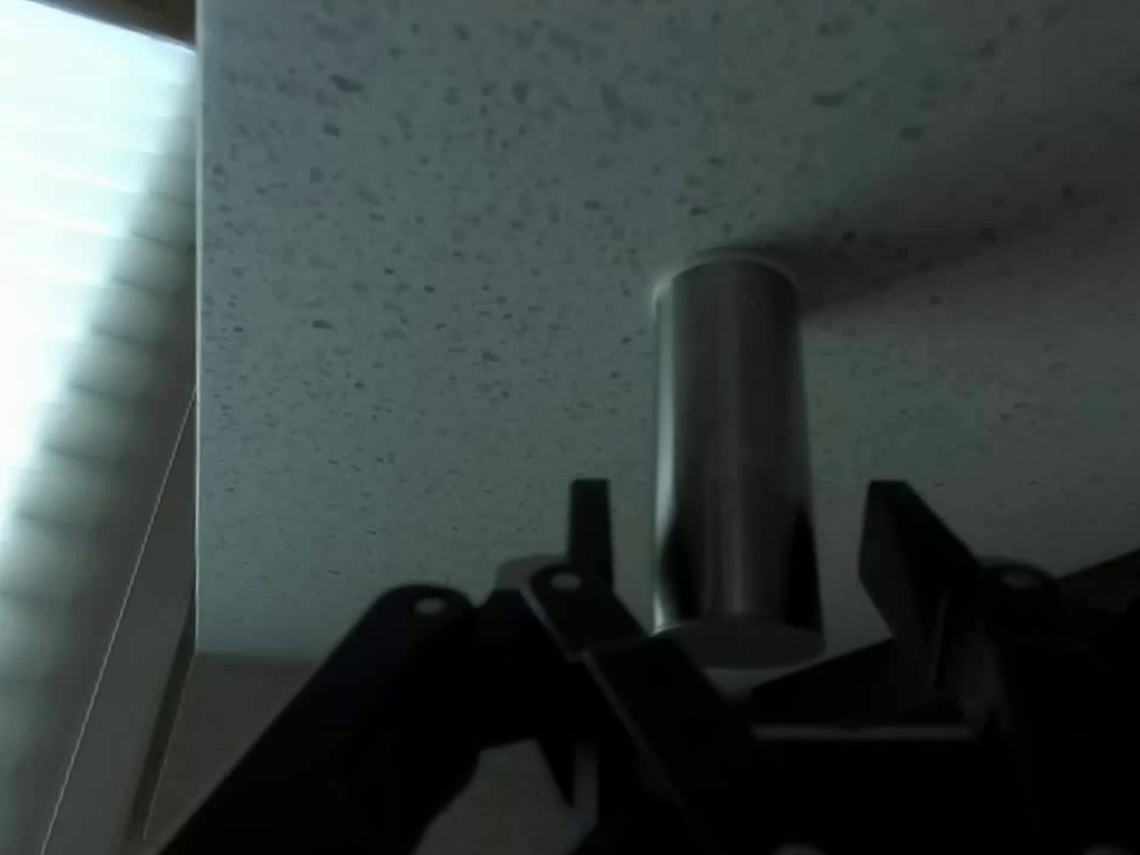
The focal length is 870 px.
How wide does the hand have to open to take the small plain metal cylinder near [735, 429] in centimeters?
Answer:
roughly 2.9 centimetres
Okay, and how long is the small plain metal cylinder near [735, 429] in centimeters?
Answer:
roughly 8.4 centimetres
